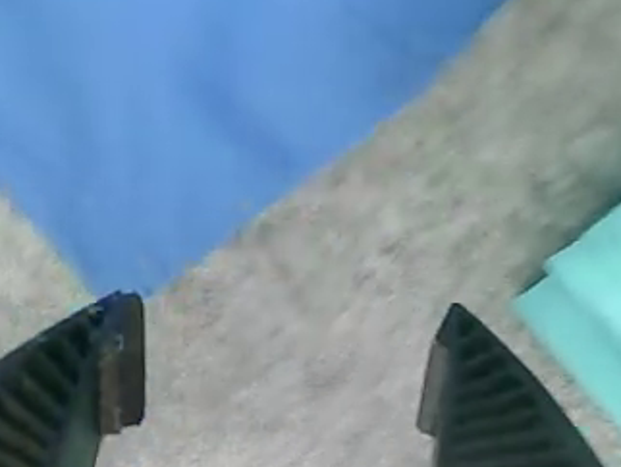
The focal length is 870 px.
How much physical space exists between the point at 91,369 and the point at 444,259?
5.27 inches

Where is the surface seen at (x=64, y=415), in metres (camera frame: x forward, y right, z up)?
(0.105, -0.030, -0.022)

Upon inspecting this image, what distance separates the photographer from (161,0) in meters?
0.192

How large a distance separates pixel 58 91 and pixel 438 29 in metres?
0.090

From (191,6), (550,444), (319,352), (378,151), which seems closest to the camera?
(550,444)

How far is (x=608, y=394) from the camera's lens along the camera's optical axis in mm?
234

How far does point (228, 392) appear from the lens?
250 millimetres

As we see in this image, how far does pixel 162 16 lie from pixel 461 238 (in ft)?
0.314

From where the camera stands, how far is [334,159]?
0.217m

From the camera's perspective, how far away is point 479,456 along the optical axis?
101 millimetres

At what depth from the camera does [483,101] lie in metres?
0.212

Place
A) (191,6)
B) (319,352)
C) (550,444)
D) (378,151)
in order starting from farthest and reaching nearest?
(319,352) > (378,151) > (191,6) > (550,444)

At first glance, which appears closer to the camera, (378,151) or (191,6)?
(191,6)

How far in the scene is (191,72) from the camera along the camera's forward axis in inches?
7.94

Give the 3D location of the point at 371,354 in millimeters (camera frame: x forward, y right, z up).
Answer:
(248, 17, -33)

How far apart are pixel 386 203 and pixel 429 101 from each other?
29mm

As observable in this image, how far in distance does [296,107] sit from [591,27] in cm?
6.9

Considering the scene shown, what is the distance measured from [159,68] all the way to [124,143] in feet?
0.071

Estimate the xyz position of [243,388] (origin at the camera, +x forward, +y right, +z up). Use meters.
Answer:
(0.250, -0.019, -0.044)

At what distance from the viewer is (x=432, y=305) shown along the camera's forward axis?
0.241 metres

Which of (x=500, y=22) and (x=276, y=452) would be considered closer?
(x=500, y=22)

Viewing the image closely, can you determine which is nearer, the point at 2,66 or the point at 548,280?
the point at 2,66

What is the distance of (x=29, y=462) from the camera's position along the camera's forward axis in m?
0.096
